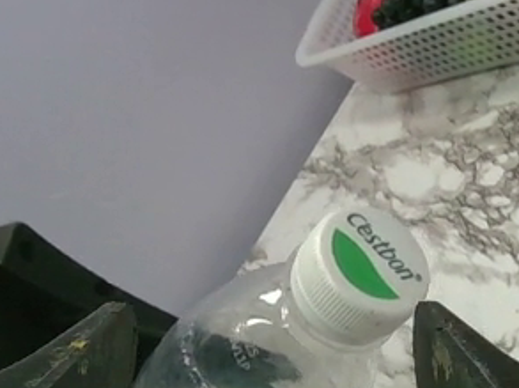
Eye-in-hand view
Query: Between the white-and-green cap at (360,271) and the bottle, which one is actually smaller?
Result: The white-and-green cap.
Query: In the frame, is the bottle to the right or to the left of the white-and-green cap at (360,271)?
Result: Left.
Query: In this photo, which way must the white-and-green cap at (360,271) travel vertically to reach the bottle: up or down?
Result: Down.
